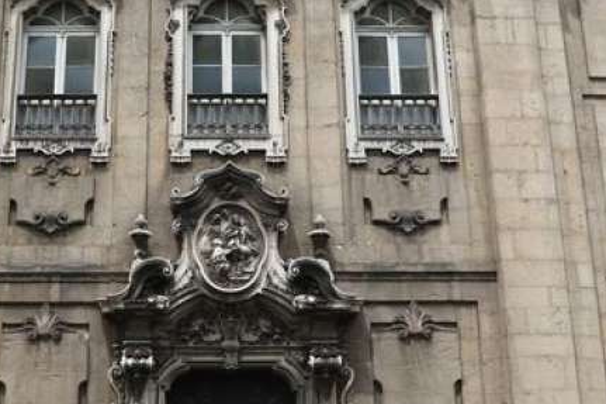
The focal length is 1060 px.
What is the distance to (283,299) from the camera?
14.5 m

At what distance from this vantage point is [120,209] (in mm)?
15063

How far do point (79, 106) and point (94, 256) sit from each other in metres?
2.38

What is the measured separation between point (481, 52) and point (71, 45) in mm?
6217

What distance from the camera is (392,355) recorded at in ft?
48.4

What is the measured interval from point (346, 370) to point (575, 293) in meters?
3.45

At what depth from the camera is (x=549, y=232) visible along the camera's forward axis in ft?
49.9

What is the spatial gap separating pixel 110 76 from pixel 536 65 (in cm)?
634

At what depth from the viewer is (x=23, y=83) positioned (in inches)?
622

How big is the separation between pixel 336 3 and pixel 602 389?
270 inches

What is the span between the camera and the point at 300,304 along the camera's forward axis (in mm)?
14406

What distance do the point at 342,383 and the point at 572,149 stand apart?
4.98 m

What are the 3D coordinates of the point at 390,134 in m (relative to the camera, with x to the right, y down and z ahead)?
(1.27, -0.99, 15.90)

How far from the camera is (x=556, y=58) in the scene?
16458 mm

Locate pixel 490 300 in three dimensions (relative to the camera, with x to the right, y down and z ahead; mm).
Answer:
(2610, 1393, 15151)

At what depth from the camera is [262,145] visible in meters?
15.6

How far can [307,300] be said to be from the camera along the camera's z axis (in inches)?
568

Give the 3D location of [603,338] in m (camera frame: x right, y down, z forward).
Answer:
(4.17, 1.91, 15.15)
